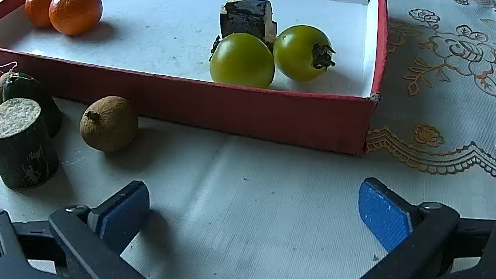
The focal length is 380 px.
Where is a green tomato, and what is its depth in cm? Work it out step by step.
Pixel: (242, 60)
Edges: (212, 56), (273, 63)
Apparent size = sqrt((273 - 212)^2 + (63 - 56)^2) = 61 px
Real size ≈ 3.4 cm
Distance from the camera = focal length * real size / apparent size = 380 * 3.4 / 61 = 21.2 cm
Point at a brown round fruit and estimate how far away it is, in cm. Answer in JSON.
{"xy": [108, 124], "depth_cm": 16.8}
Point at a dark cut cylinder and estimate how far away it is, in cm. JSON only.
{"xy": [13, 126], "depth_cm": 14.7}
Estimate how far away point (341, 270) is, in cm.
12.9
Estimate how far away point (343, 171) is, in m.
0.17
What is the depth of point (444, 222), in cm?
8.1
